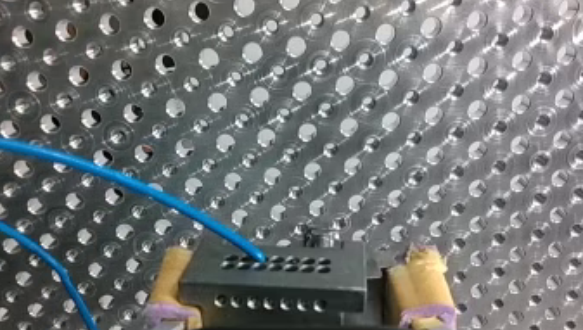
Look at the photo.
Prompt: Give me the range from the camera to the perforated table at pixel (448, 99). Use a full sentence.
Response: The distance between the lens and the perforated table at pixel (448, 99) is 25.4 cm.

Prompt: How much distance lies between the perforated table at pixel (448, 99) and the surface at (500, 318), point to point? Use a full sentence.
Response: The straight-line distance between the perforated table at pixel (448, 99) and the surface at (500, 318) is 13.4 cm.

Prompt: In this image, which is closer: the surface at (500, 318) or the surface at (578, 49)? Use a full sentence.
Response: Of the surface at (500, 318) and the surface at (578, 49), the one in front from the camera's view is the surface at (578, 49).

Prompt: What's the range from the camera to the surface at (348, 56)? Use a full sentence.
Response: The image puts the surface at (348, 56) at a depth of 24.5 cm.

